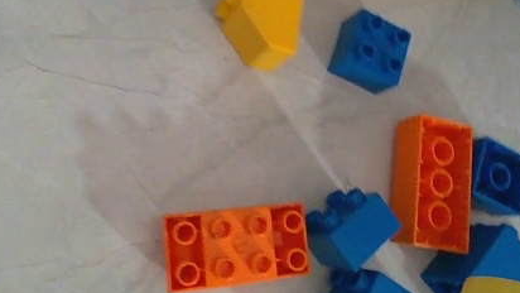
Which direction, left or right, in the image should the blue brick near (370, 49) be carried to place it onto the yellow brick near (260, 9)?
left

A cursor meant for the yellow brick near (260, 9) was placed on the blue brick near (370, 49) by mistake. Which direction, as seen in this photo, corrects it: left or right?
left

